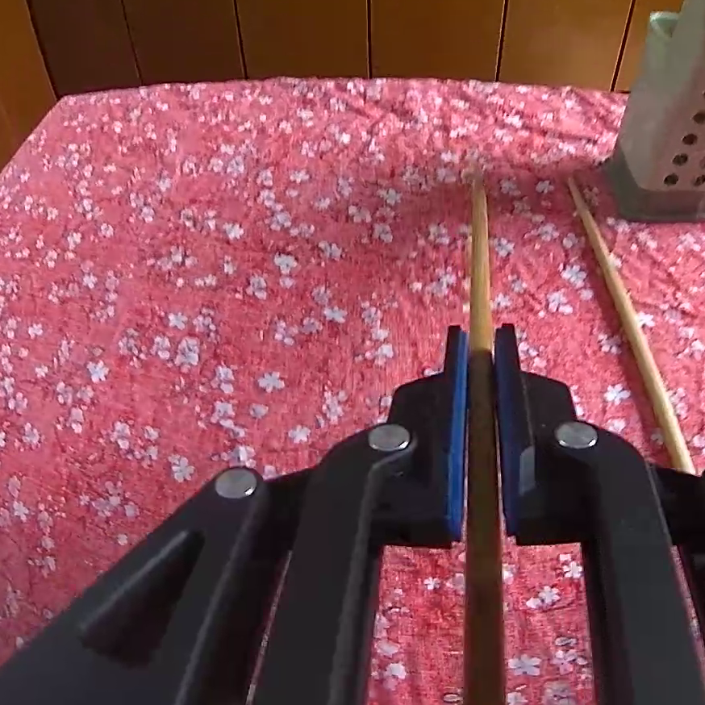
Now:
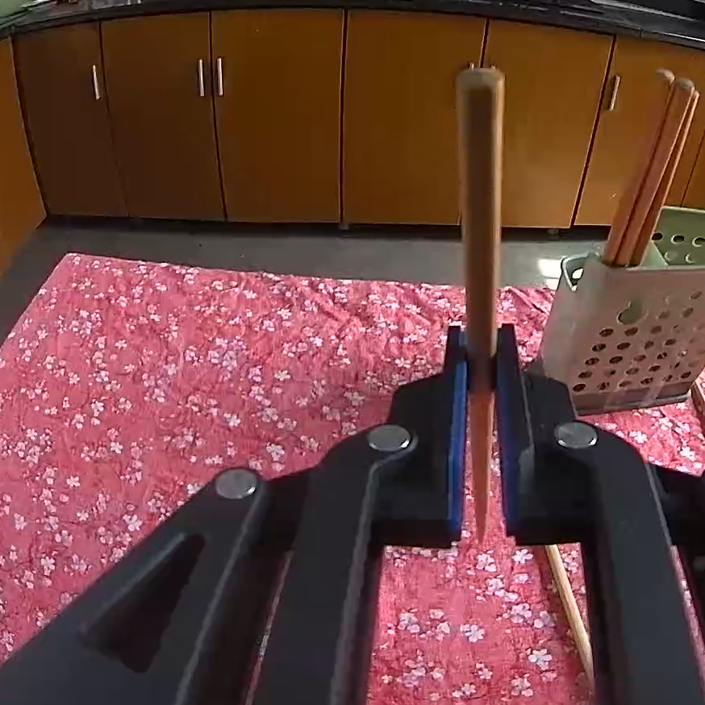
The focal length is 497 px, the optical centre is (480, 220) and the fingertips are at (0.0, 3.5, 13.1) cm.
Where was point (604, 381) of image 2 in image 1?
[700, 174]
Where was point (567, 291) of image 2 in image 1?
[658, 46]
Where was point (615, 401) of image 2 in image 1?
out of view
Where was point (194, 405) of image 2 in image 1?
[188, 219]
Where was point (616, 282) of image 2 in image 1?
out of view
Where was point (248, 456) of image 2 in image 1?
[249, 277]
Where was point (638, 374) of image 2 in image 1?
out of view
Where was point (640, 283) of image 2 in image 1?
out of view
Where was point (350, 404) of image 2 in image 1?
[384, 203]
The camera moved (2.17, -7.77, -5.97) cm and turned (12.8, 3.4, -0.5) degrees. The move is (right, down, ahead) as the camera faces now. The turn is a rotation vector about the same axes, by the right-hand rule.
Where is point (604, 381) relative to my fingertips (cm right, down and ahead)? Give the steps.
Same point in image 1: (700, 174)
Lens distortion: too large to triangulate
Depth ≈ 32.4 cm
Right of the camera ≈ 8.6 cm
Down from the camera ≈ 11.2 cm
Offset = (right, down, depth) - fingertips = (8.6, 11.2, 32.4) - (0.0, 3.5, 13.1) = (8.6, 7.7, 19.3) cm
Would closing now pinch that exact spot? no
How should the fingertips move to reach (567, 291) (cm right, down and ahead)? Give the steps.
Same point in image 1: (658, 46)
Lens distortion: too large to triangulate
Depth ≈ 30.5 cm
Right of the camera = (x - centre x) · depth / focal length = (567 - 480) · 30.5 / 497 = 5.3 cm
Down from the camera = (y - centre y) · depth / focal length = (291 - 220) · 30.5 / 497 = 4.4 cm
Offset = (right, down, depth) - fingertips = (5.3, 4.4, 30.5) - (0.0, 3.5, 13.1) = (5.3, 0.9, 17.4) cm
Would closing now pinch that exact spot? no
